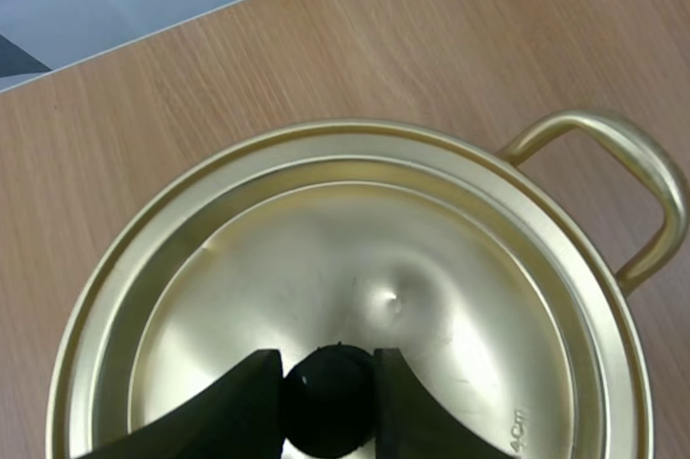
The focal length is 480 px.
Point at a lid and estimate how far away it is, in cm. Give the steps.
Position in the image: (369, 235)
Edges: (93, 276), (639, 349)
Size in pixels = sqrt((639 - 93)^2 + (349 - 276)^2) = 551 px
Actual size ≈ 16.4 cm
Distance = focal length * actual size / size in pixels = 480 * 16.4 / 551 = 14.3 cm
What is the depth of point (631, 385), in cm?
13.3
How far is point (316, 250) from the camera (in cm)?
15.1
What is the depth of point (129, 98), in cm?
23.9
